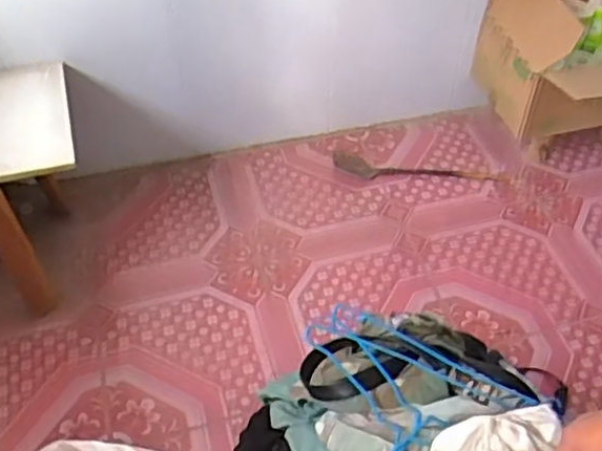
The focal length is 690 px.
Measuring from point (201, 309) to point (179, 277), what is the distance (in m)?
0.114

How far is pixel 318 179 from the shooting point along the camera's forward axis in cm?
192.4

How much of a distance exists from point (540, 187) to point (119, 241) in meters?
1.156

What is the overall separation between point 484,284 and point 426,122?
0.619 m

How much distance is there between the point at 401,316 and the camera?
61.92 inches

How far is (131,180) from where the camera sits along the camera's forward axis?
6.269 feet

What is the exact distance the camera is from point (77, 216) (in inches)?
71.25

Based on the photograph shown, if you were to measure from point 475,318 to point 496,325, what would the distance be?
0.052 meters

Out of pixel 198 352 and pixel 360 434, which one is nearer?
pixel 360 434

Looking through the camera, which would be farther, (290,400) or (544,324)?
(544,324)

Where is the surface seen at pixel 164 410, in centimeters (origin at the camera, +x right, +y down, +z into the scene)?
(-28.5, 38.8, 145.8)

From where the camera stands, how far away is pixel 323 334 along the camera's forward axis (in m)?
1.596

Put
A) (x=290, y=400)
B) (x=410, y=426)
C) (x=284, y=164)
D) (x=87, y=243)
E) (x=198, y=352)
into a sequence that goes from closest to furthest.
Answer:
1. (x=410, y=426)
2. (x=290, y=400)
3. (x=198, y=352)
4. (x=87, y=243)
5. (x=284, y=164)

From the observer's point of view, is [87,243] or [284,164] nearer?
[87,243]

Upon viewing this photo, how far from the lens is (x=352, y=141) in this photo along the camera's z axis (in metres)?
2.025

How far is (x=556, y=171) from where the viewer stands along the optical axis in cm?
195.8

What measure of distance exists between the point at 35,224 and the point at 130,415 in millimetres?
593

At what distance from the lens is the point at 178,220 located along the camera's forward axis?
1.818m

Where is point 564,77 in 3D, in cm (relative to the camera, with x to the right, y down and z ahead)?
(62.7, -35.4, 160.3)

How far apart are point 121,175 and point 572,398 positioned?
1.271 meters

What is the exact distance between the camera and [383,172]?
1932 mm

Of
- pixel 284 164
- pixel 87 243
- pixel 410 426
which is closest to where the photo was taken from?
pixel 410 426

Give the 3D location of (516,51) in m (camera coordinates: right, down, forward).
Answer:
(0.557, -0.450, 1.753)
